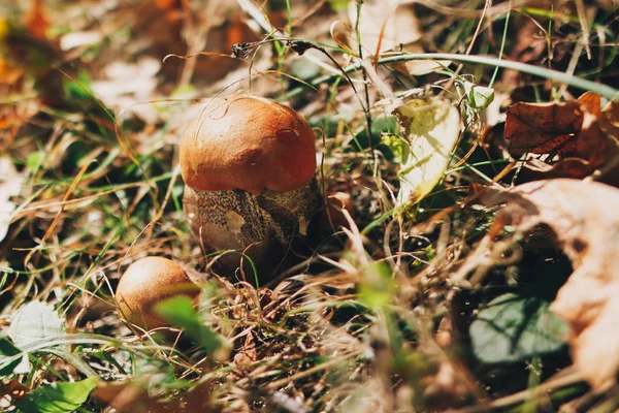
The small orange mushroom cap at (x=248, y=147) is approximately 53 millimetres in width.
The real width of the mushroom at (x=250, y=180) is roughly 52 millimetres.
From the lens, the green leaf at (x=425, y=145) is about 305 millimetres away.
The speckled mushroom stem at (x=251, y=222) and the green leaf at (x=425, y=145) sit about 81 millimetres from each other.
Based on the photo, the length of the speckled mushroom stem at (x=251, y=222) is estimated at 57 millimetres.
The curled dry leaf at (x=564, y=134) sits 284 millimetres from the camera.
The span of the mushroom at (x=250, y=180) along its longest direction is 74 millimetres.
